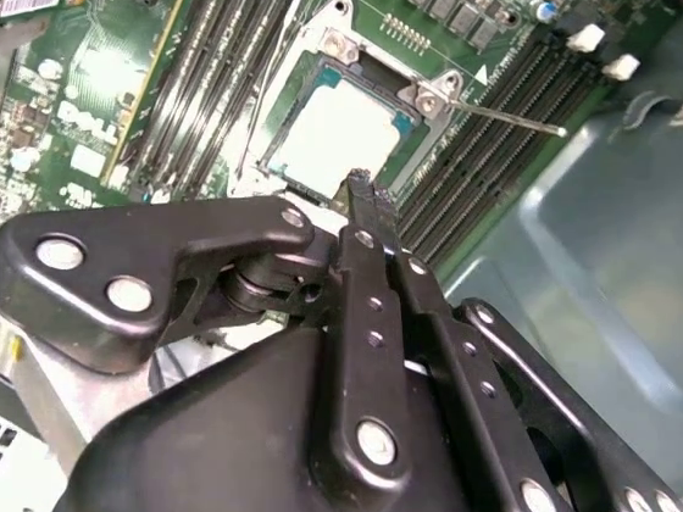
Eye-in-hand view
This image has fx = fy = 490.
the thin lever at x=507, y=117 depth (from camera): 16.6 centimetres
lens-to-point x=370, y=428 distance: 6.4 centimetres
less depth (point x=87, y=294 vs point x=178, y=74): point x=87, y=294
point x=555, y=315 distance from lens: 18.9 centimetres
